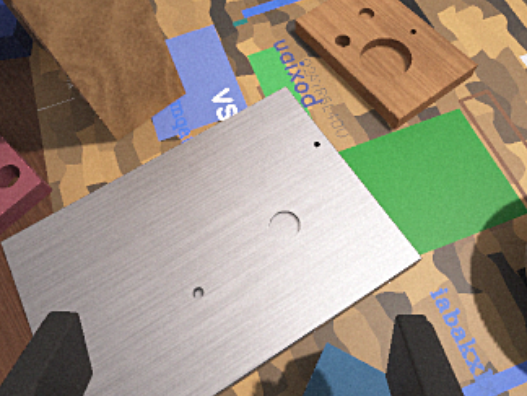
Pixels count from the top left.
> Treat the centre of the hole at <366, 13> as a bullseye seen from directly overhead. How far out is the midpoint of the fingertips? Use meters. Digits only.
0.246
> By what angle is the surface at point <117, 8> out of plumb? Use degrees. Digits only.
0
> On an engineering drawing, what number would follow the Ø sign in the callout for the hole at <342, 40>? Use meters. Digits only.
0.011
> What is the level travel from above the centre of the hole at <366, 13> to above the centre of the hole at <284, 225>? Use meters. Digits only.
0.173
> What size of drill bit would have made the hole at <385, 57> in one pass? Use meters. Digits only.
0.035
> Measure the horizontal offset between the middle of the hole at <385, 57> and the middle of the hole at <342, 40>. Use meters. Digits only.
0.033
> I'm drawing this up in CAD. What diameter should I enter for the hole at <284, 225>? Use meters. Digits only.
0.018
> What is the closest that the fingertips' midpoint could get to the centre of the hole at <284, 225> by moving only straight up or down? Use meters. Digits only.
0.074
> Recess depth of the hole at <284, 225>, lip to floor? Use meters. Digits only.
0.003
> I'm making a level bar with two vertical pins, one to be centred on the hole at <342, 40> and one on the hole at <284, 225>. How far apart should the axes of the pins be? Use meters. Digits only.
0.144
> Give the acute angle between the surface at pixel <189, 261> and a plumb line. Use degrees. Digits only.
90
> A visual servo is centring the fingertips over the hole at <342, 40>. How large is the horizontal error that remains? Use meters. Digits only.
0.218
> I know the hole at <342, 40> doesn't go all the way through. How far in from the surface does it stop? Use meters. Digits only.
0.010
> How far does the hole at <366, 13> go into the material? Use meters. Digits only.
0.005
